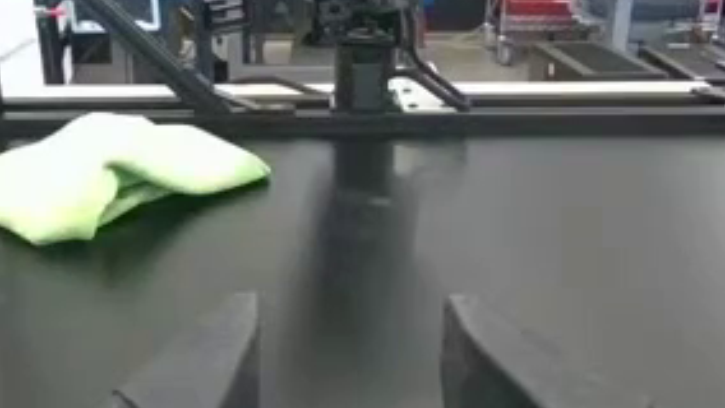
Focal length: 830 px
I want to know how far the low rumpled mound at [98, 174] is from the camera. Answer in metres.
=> About 0.547 m.
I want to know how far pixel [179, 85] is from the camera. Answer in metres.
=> About 0.758 m.
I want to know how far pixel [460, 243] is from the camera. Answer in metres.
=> About 0.554 m.
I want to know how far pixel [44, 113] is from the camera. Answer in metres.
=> About 0.783 m.
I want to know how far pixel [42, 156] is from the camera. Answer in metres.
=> About 0.587 m.
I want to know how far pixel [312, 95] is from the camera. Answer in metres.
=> About 0.810 m.
